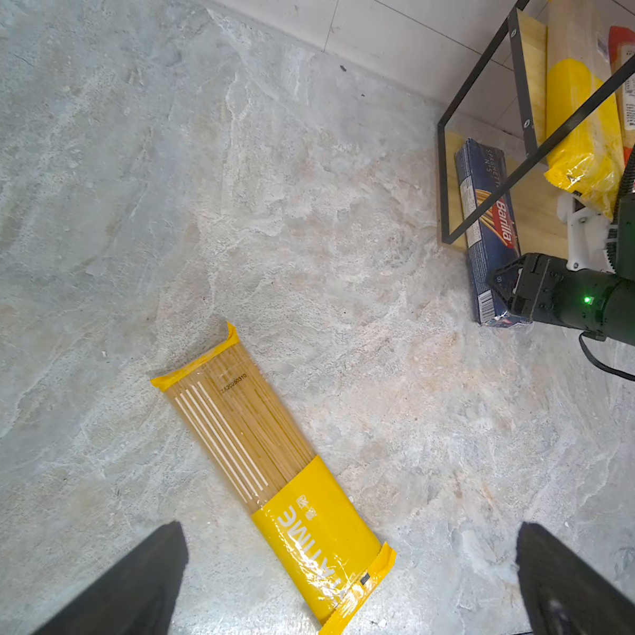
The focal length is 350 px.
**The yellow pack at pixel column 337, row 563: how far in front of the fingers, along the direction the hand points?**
13.7 centimeters

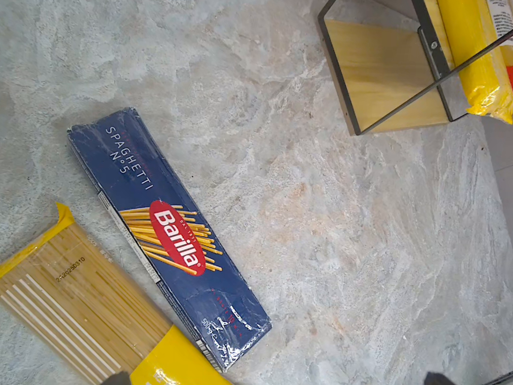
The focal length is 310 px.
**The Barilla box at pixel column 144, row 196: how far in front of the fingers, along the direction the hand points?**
22.0 centimeters

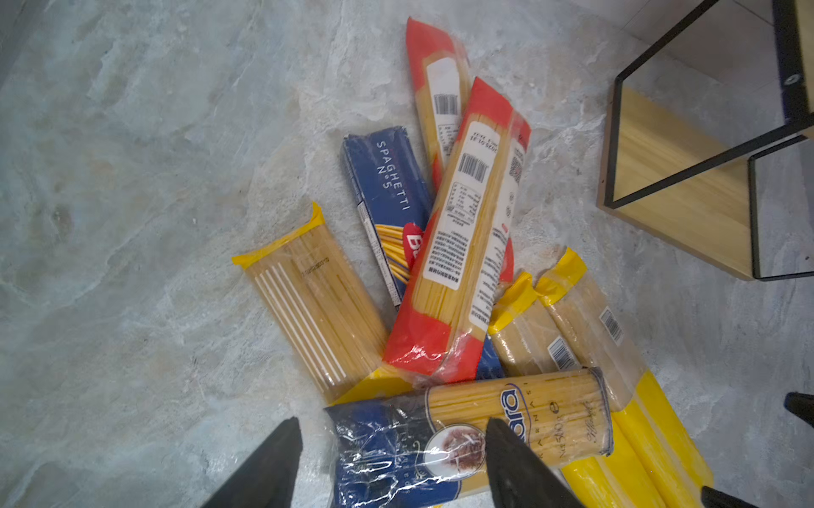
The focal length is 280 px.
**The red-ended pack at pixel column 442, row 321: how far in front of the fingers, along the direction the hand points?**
13.4 centimeters

